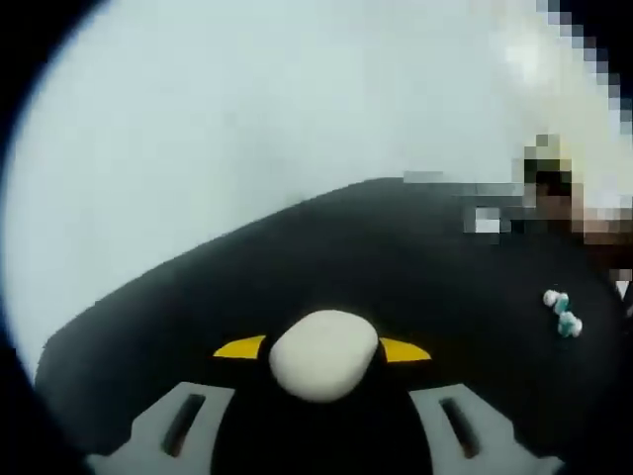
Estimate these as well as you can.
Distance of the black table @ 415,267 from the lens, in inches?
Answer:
Approx. 7.7 inches.
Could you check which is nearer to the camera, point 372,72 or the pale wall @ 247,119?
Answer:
The pale wall @ 247,119.
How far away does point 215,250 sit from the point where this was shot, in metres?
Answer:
Approx. 0.311 metres.
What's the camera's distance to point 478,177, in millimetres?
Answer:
Approx. 555 millimetres.
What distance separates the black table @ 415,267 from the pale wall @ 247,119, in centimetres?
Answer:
Approx. 42.1 centimetres.
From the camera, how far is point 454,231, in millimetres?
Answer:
Approx. 254 millimetres.
